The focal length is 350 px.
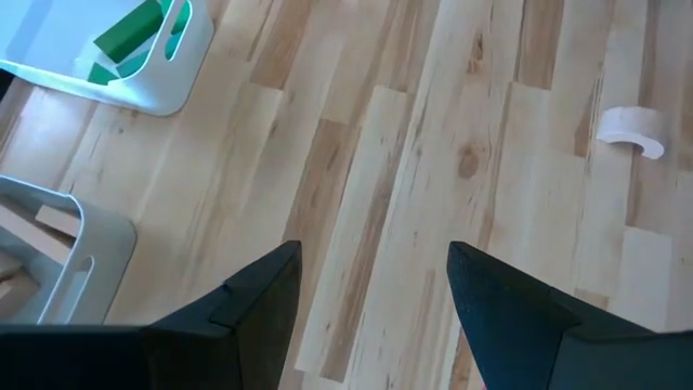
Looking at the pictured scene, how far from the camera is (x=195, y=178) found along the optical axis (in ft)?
1.107

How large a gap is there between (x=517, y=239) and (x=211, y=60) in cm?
35.3

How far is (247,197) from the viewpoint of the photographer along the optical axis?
0.334 metres

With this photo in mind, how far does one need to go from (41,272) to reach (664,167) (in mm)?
594

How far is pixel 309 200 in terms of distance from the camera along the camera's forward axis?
0.333 m

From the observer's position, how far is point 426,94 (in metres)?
0.355

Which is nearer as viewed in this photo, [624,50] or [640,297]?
[640,297]

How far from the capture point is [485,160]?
1.118 ft

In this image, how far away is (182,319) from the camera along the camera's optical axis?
6.0 cm

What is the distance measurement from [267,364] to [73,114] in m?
0.399

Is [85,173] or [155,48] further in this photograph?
[85,173]

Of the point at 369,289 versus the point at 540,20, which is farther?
the point at 540,20

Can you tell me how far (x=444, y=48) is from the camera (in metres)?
0.366

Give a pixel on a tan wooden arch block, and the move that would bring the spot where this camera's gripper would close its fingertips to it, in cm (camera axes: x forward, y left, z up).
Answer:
[631, 129], offset (21.2, -25.2, 8.3)

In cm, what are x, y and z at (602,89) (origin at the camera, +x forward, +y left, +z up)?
(35.6, -26.1, 11.2)

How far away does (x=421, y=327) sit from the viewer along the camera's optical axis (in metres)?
0.311

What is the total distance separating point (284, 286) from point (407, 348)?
260 millimetres

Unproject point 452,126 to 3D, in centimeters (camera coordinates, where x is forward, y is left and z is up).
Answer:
(34.8, -10.3, 7.2)
